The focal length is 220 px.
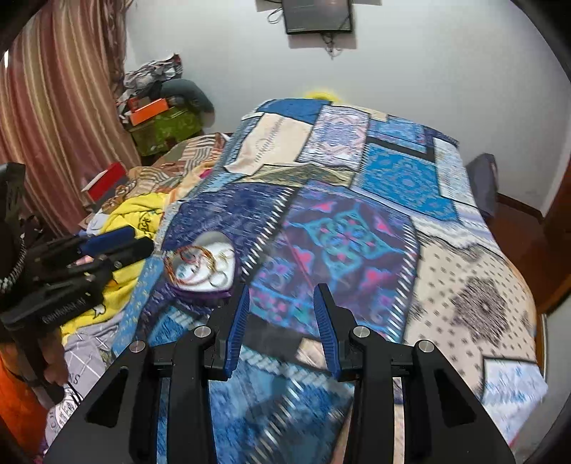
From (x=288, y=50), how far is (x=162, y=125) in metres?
0.986

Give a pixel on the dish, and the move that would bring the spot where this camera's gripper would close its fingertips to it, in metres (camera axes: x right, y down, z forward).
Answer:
(217, 238), offset (-0.082, -0.033, 0.156)

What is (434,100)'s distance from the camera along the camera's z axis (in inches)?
34.98

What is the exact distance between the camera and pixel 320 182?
0.392m

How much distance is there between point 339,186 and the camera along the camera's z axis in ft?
1.248

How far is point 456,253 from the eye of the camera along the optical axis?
0.835 feet

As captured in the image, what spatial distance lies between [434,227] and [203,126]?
188.4cm

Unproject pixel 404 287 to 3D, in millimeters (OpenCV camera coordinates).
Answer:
(156, 63, 235)

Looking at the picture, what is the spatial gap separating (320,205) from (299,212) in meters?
0.034

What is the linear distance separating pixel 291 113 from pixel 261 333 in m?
0.667

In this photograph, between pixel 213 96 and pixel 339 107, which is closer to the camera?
pixel 339 107

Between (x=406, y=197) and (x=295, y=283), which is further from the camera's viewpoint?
(x=406, y=197)

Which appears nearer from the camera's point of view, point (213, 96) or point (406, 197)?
point (406, 197)

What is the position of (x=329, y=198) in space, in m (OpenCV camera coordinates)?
(0.078, -0.057, 0.329)

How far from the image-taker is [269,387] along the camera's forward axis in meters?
0.178

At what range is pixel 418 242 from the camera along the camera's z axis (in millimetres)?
263

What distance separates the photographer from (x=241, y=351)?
0.208m

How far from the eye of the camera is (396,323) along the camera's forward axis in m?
0.217
